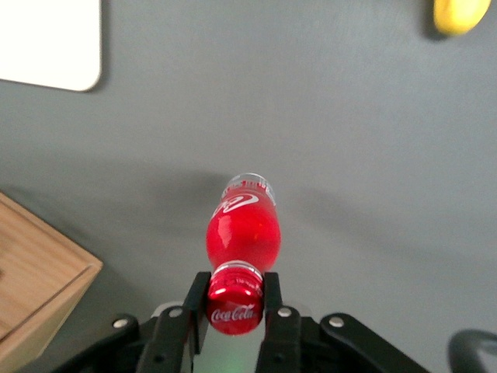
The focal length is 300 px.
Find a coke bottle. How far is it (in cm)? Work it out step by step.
Pixel: (244, 237)
Edges: (207, 254), (278, 254)
Span in the image = 278 - 207 = 71 px
Real span ≈ 4.6 cm
Distance from the camera = focal length · real span / span in the image = 300 · 4.6 / 71 = 19.4 cm
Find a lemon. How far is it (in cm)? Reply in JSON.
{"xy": [454, 15], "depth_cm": 33.1}
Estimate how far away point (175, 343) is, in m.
0.089
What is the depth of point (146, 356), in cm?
7.9
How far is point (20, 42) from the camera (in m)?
0.405
